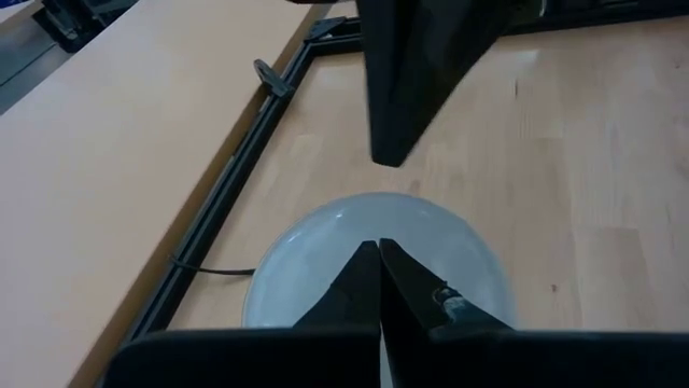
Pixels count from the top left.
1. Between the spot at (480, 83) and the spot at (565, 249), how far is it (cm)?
I'd say 21.0 centimeters.
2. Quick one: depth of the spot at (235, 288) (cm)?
32.3 centimeters, roughly.
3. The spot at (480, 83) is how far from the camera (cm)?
Close to 38.7 centimeters.
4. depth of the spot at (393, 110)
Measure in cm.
Close to 12.4 centimeters.
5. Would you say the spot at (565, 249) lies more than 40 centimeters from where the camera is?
no
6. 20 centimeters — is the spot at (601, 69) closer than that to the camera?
no
